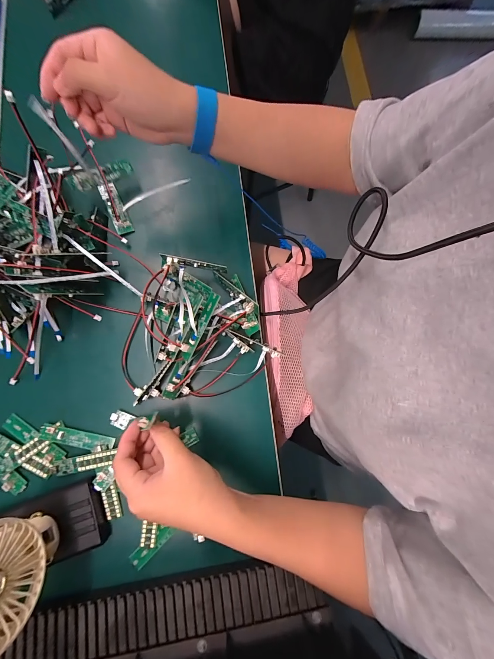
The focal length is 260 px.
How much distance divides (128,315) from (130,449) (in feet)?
0.56

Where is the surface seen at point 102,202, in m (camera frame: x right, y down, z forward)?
(-0.204, -0.179, 0.371)

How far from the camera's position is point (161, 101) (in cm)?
23.2

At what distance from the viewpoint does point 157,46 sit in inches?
20.00

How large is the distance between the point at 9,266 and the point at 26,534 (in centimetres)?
25.8

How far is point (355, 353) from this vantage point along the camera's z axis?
25.7cm

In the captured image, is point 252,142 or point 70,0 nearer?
point 252,142

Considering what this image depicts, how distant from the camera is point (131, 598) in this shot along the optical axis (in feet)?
0.88

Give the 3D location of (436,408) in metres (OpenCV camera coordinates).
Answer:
(0.131, 0.055, 0.182)

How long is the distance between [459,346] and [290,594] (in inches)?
11.62

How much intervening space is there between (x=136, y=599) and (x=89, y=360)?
0.26 metres

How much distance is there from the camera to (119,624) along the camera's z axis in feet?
0.86

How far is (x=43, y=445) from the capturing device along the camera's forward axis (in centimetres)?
30.7

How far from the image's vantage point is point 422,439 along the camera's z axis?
0.574 ft

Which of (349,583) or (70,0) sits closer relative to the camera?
(349,583)

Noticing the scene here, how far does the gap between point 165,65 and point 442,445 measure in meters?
0.79

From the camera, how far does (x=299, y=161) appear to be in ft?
1.02

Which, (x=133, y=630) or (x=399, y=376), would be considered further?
(x=133, y=630)

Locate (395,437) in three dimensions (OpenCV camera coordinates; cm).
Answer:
(10.8, 7.9, 19.2)

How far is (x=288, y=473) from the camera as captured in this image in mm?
1065

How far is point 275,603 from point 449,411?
0.27 metres

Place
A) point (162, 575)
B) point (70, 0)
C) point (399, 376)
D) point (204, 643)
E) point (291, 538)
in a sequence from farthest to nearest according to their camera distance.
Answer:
point (70, 0)
point (162, 575)
point (204, 643)
point (291, 538)
point (399, 376)

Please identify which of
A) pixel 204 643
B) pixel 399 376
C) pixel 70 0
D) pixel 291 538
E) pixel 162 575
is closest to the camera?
pixel 399 376
